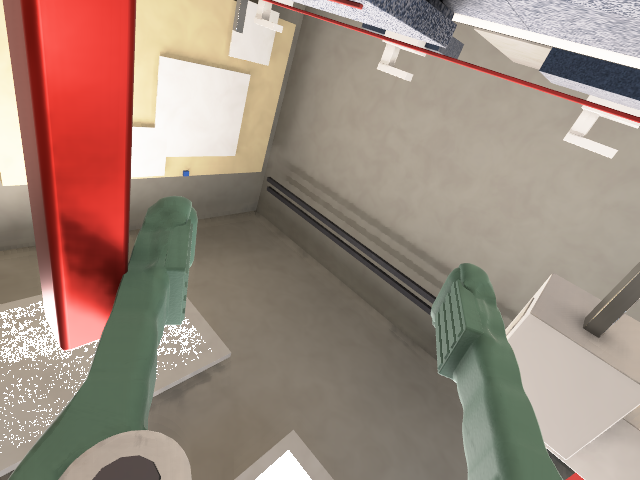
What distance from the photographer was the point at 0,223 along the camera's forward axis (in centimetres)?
386.6

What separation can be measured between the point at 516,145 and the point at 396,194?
1543 millimetres

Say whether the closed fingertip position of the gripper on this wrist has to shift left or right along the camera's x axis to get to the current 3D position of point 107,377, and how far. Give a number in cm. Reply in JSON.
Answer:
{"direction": "left", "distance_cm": 4.1}

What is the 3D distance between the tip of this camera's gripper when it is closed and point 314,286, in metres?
5.244

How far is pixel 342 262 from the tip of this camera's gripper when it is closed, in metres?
5.465

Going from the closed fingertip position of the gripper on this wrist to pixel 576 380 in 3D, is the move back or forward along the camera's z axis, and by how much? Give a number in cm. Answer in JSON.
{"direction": "forward", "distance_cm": 28.3}

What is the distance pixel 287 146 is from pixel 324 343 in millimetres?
3414

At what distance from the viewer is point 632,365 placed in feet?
1.331

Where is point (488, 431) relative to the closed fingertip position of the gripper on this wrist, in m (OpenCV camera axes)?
(0.038, 0.036, -0.057)

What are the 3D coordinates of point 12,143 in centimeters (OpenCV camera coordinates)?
(-278.1, -87.3, 303.5)

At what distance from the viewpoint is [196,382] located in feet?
11.186

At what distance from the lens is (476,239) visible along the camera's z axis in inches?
161.19

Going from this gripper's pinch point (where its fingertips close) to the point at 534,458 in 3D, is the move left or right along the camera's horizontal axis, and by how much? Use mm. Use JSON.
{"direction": "right", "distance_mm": 44}

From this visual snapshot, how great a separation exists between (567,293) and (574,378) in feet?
0.510

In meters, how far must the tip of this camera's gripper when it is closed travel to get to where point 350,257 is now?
5.338

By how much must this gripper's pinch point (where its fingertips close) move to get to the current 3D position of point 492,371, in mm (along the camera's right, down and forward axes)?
(46, 27, -44)

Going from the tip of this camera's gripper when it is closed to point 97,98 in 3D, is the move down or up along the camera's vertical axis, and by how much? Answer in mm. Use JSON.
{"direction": "up", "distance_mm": 34}

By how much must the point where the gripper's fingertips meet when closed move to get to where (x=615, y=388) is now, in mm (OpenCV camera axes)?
(346, 166, 258)

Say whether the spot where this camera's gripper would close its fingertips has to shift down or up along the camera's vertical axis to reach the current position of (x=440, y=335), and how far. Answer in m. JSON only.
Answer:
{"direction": "down", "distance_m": 0.026}

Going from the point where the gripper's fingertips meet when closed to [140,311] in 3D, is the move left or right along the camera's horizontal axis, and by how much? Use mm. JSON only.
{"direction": "left", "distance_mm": 43}
